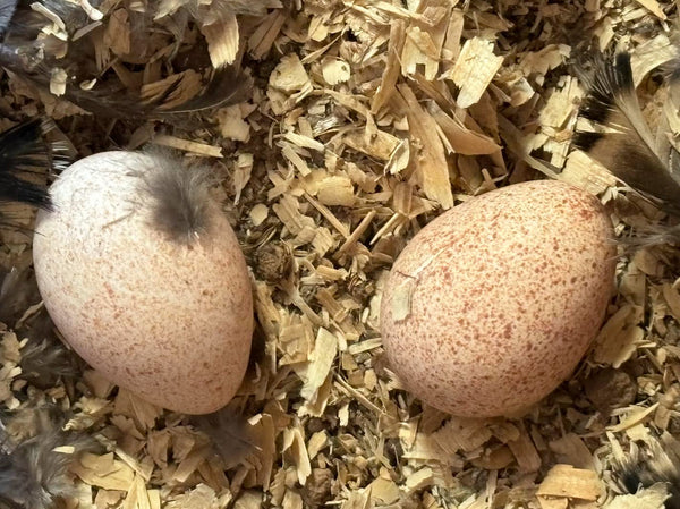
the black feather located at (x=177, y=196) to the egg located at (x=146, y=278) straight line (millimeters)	20
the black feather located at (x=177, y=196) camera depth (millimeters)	310
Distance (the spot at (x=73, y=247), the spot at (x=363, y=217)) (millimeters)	68
